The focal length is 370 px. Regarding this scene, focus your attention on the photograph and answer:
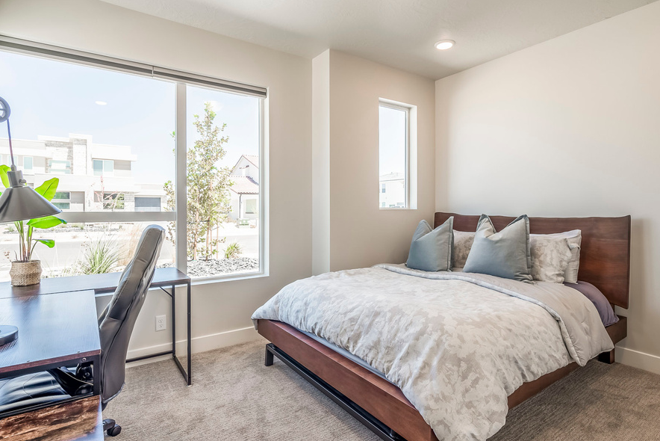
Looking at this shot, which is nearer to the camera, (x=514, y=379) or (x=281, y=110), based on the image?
(x=514, y=379)

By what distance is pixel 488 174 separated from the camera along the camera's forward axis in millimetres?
3687

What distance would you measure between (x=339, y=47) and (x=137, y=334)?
294cm

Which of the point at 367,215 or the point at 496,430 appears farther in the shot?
the point at 367,215

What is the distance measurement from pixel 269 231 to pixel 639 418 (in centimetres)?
283

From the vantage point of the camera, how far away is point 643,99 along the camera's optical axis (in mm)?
2647

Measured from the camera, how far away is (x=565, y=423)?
199cm

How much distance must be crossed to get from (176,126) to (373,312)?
2212mm

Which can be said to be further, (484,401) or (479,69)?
(479,69)

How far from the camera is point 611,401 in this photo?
2.22 metres

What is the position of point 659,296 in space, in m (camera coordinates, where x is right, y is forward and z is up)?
(2.39, 2.63, -0.55)

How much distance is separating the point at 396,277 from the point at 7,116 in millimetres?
2398

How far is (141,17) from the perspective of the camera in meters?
2.78

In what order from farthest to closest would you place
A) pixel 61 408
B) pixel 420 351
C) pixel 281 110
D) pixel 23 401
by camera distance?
pixel 281 110, pixel 420 351, pixel 23 401, pixel 61 408

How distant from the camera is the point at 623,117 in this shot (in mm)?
2749

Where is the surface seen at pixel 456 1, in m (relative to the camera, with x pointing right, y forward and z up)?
(0.90, 2.56, 1.56)

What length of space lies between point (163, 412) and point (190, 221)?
4.78 ft

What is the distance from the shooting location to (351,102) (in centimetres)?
350

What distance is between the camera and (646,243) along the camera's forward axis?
2662 mm

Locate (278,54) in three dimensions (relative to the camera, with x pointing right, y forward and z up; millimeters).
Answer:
(-479, 3412, 1560)

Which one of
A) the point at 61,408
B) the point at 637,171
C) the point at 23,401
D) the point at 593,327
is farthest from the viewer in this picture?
the point at 637,171

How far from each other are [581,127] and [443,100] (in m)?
1.49

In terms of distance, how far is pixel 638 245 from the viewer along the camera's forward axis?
8.87ft
